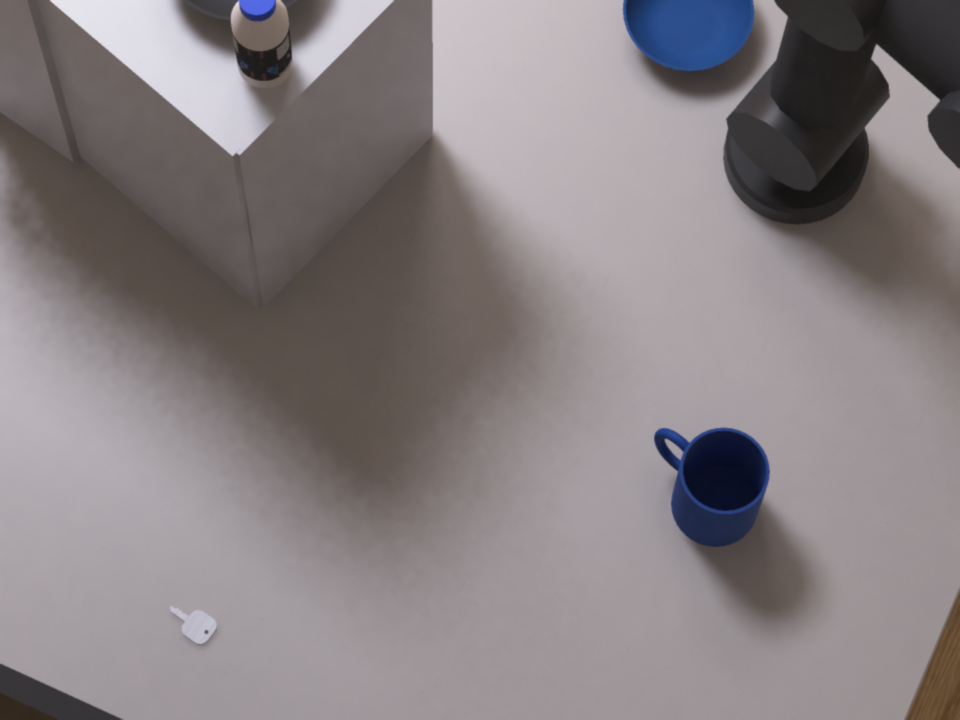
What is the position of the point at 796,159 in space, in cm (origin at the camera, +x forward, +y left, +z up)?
(294.0, -29.1, 18.4)

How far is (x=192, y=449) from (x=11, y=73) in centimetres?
38.8

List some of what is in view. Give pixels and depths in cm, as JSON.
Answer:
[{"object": "key", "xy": [196, 625], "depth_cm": 294.0}]

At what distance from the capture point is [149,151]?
287.7cm

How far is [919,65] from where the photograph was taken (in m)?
2.66

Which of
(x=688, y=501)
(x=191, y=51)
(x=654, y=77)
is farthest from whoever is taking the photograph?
(x=654, y=77)

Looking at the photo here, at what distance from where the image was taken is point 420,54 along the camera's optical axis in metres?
2.90

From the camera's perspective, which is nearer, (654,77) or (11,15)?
(11,15)

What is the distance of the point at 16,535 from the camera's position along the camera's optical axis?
296.9cm

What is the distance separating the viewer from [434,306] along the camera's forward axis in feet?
9.99

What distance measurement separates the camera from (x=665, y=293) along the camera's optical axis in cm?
305.4

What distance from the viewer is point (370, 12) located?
2.73 m

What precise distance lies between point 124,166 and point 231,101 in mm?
320

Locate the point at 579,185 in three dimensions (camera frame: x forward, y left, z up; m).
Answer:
(3.088, -0.096, 0.169)

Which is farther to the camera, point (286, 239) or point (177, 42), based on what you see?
point (286, 239)

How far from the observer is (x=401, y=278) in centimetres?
305.5

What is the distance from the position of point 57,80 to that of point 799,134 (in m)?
0.68

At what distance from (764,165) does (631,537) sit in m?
0.37
